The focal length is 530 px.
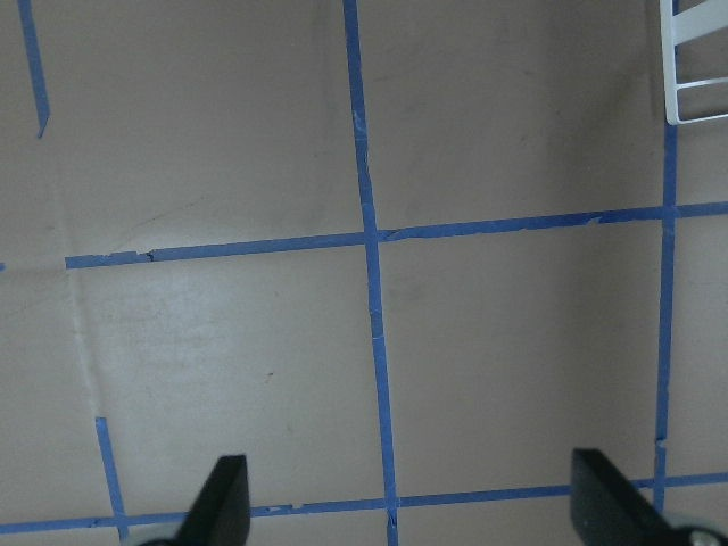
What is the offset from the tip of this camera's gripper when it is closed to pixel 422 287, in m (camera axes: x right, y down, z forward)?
(0.035, -0.046, 0.276)

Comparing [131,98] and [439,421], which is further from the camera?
[439,421]

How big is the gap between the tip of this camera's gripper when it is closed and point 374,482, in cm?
33.6

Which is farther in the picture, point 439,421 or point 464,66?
point 439,421

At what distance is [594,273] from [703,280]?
90 mm

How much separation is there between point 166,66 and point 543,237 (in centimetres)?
32.4

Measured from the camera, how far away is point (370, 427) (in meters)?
0.461

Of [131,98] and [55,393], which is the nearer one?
[131,98]

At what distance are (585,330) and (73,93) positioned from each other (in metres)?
0.452

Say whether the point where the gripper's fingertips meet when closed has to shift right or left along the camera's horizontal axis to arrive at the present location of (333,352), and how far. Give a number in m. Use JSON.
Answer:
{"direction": "left", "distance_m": 0.039}

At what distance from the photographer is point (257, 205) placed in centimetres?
42.5

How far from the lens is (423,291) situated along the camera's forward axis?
1.434 feet

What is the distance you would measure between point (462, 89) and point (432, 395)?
0.825 ft

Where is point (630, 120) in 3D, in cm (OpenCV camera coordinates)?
(20.5, -11.9, 40.9)

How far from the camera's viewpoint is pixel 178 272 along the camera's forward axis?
0.436m

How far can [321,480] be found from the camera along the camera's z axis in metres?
0.471

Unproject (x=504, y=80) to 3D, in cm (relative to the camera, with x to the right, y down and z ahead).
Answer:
(10.6, -14.8, 40.5)

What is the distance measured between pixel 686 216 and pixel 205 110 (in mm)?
390

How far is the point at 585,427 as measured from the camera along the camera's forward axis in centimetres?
45.9

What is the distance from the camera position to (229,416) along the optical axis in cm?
46.0

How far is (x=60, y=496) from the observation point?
47.6cm

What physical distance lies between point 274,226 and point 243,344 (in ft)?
0.340

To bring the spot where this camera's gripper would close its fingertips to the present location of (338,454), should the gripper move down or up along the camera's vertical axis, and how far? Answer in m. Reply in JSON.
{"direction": "down", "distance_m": 0.102}

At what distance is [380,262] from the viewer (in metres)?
0.433

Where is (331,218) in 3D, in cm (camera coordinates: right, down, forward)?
(-2.8, -4.4, 42.6)
